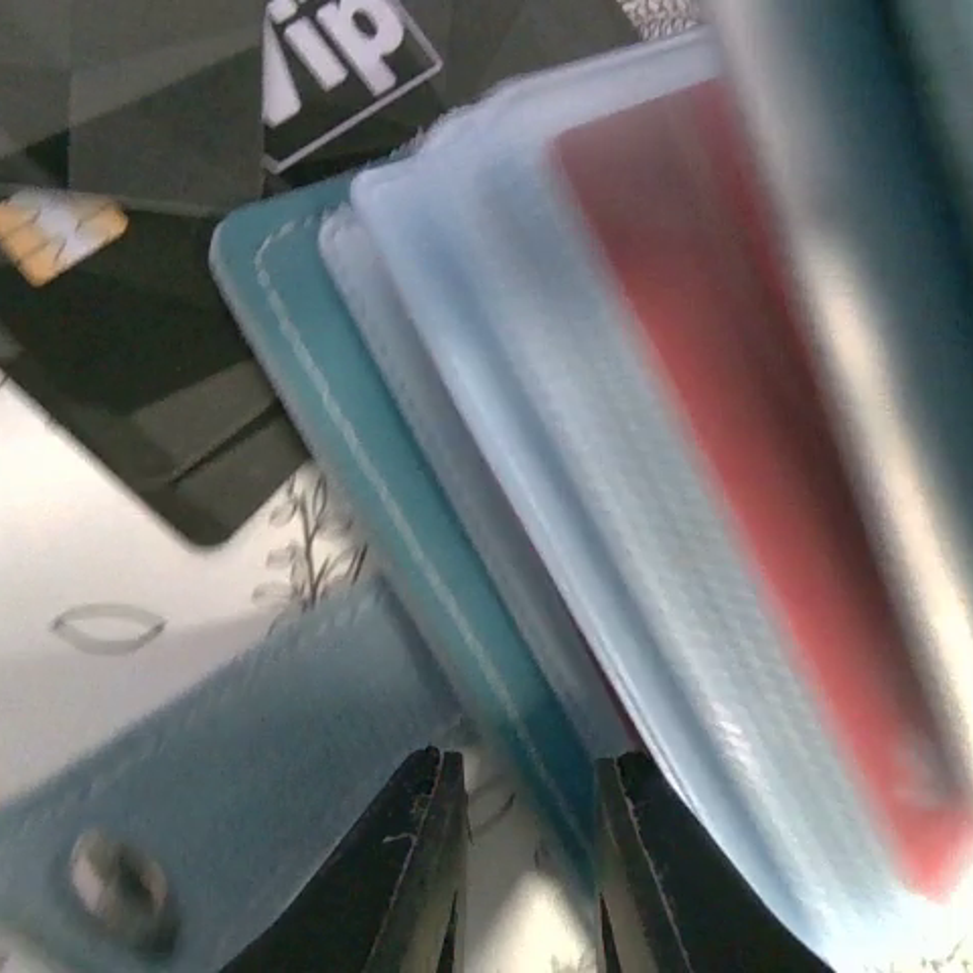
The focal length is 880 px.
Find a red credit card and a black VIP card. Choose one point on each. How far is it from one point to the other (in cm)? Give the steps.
Red credit card: at (653, 163), depth ≈ 8.4 cm
Black VIP card: at (67, 282), depth ≈ 8.8 cm
Offset across the image ≈ 5.9 cm
Depth offset = 8.8 − 8.4 = 0.4 cm
Straight-line distance = √(offset across the image² + depth offset²) = √(5.9² + 0.4²) = 5.9 cm
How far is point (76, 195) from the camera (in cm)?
8.9
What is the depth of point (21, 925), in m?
0.083
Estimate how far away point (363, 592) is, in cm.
9.7
